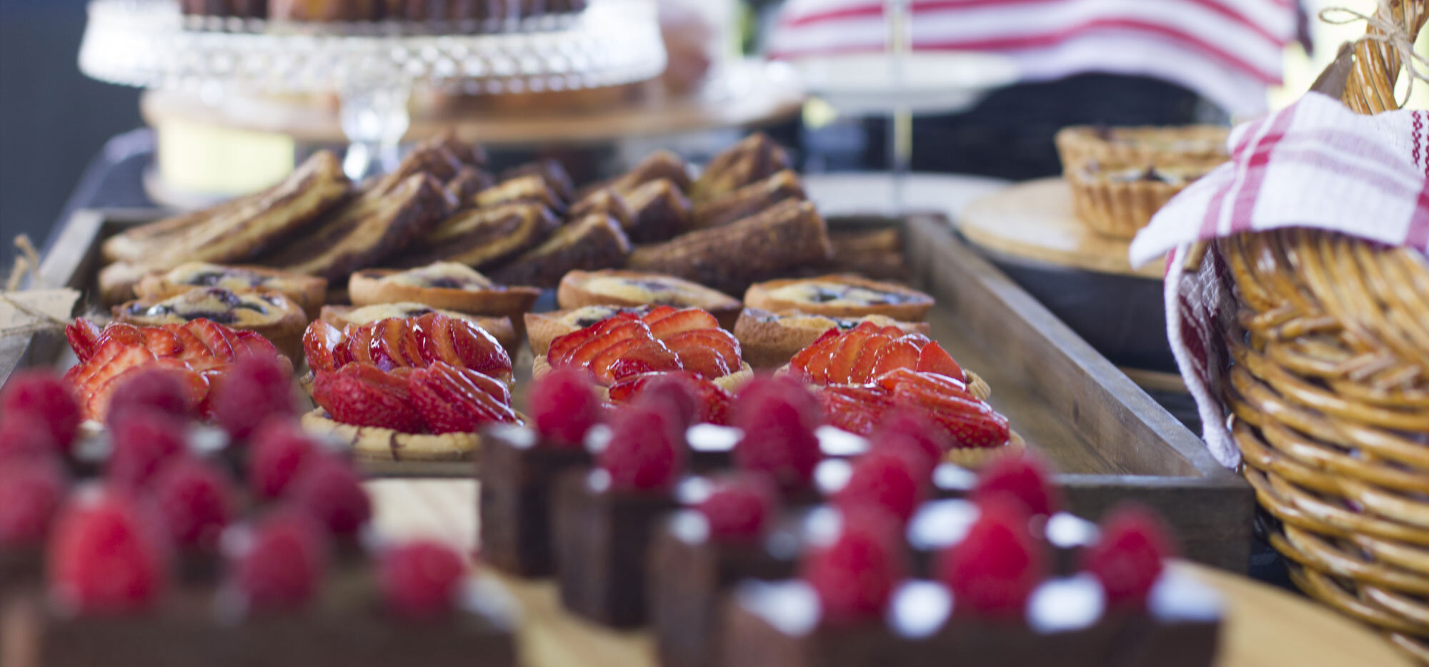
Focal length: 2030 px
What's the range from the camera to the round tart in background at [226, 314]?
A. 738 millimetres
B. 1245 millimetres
A
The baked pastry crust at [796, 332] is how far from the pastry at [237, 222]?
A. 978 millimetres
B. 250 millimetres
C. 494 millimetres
B
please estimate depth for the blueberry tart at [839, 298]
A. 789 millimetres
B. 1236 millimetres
A
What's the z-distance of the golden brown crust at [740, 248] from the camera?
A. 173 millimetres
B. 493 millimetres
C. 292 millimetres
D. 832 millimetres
D
